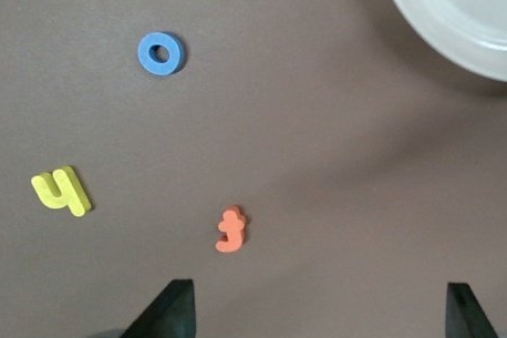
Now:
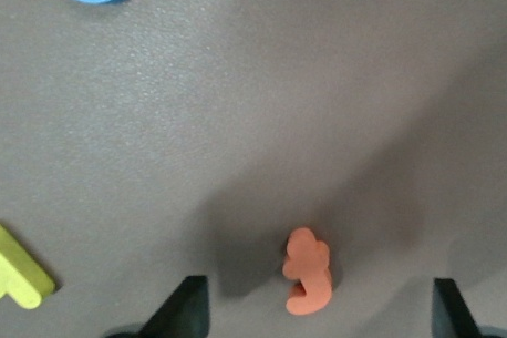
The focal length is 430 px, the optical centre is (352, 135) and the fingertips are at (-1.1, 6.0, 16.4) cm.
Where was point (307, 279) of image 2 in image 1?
[230, 233]
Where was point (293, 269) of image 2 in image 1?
[224, 226]
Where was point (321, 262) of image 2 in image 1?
[240, 225]
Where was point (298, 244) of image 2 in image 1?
[229, 214]
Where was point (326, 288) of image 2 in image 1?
[239, 239]
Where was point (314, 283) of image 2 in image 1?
[234, 236]
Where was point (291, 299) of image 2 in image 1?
[219, 242]
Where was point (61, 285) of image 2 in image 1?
[95, 207]
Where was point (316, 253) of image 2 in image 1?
[238, 220]
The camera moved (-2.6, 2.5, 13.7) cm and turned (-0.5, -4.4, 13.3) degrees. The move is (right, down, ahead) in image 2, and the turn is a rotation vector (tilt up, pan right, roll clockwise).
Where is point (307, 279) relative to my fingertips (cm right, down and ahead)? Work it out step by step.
Match in image 1: (230, 233)
Lens distortion: small
Corrected for the turn = (230, 233) rotated by (0.5, 4.4, -13.3) degrees = (290, 249)
Shift in y = 249 - 279 = -30 px
Pixels from centre = 249 - 135 = 114 px
Depth = (focal length * move down - pixels from centre * move ahead) / shift = (430 * 2.5 - 114 * 13.7) / (-30) = (1075 - 1561.8) / (-30) = -486.8 / (-30) = 16.2 cm
Right of the camera = (x - centre x) * depth / focal length = (307 - 352) * 16.2 / 430 = -1.7 cm
Down from the camera = (y - centre y) * depth / focal length = (279 - 135) * 16.2 / 430 = 5.4 cm
From the fingertips = (right, down, depth) - fingertips = (-1.7, 5.4, 16.2) - (-1.1, 6.0, 16.4) = (-0.6, -0.6, -0.2) cm
If I closed now, would that point be between the fingertips? yes
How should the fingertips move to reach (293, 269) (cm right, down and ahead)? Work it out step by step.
Match in image 1: (224, 226)
Lens distortion: small
Corrected for the turn = (224, 226) rotated by (0.5, 4.4, -13.3) degrees = (282, 243)
Shift in y = 243 - 269 = -26 px
Pixels from centre = 243 - 135 = 108 px
Depth = (focal length * move down - pixels from centre * move ahead) / shift = (430 * 2.5 - 108 * 13.7) / (-26) = (1075 - 1479.6) / (-26) = -404.6 / (-26) = 15.6 cm
Right of the camera = (x - centre x) * depth / focal length = (293 - 352) * 15.6 / 430 = -2.1 cm
Down from the camera = (y - centre y) * depth / focal length = (269 - 135) * 15.6 / 430 = 4.9 cm
From the fingertips = (right, down, depth) - fingertips = (-2.1, 4.9, 15.6) - (-1.1, 6.0, 16.4) = (-1.0, -1.1, -0.8) cm
If I closed now, would that point be between the fingertips? maybe
